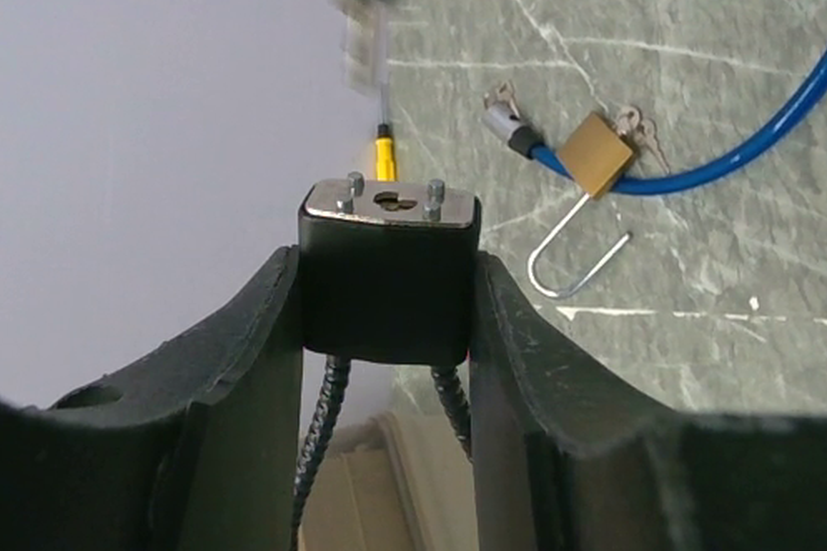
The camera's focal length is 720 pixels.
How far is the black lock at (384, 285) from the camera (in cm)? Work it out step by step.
True size ≈ 3.5 cm
Edge pixels: (378, 362), (393, 183)
Size in pixels = sqrt((393 - 378)^2 + (362 - 183)^2) = 180 px
Distance from the camera = focal length * true size / size in pixels = 720 * 3.5 / 180 = 14.0 cm
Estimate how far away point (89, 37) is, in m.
0.669
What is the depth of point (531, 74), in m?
0.626
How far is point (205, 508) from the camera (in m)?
0.071
